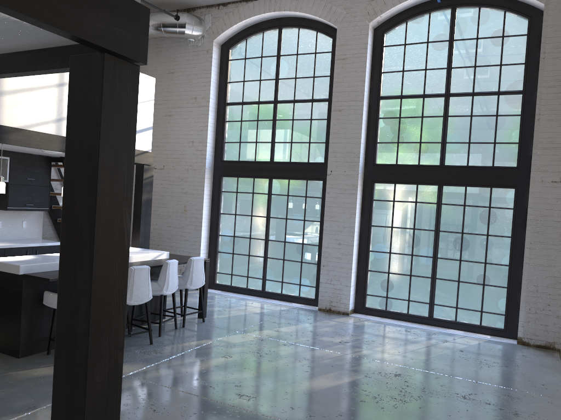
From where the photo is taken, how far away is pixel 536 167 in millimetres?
6717

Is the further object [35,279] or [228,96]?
[228,96]

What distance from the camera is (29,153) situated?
766 cm

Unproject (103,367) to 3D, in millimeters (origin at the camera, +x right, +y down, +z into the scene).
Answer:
(-591, 501, 1624)

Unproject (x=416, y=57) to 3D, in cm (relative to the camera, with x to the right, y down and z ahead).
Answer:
(217, -257, 778)

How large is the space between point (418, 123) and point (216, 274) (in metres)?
4.65

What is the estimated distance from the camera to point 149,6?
372 inches

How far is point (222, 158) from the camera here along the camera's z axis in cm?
937

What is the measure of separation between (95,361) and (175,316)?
194 inches

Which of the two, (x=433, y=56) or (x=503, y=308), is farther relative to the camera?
(x=433, y=56)

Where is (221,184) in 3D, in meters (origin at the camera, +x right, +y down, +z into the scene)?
(-1.15, -0.64, 9.39)

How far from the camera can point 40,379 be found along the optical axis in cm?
445

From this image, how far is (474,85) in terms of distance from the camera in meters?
7.37

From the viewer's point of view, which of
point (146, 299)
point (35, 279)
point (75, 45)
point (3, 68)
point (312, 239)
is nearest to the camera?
point (75, 45)

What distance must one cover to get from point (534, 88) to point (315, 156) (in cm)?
351

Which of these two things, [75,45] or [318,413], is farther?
[318,413]

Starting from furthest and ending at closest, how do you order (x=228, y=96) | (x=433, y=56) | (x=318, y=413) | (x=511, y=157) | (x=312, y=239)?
1. (x=228, y=96)
2. (x=312, y=239)
3. (x=433, y=56)
4. (x=511, y=157)
5. (x=318, y=413)

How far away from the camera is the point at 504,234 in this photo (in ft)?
23.6

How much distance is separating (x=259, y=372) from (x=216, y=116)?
18.9ft

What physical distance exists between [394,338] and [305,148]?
3.66 metres

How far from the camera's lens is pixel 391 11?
7.73m

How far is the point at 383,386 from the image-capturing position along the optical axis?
482 cm

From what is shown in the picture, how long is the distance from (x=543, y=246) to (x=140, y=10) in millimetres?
6581
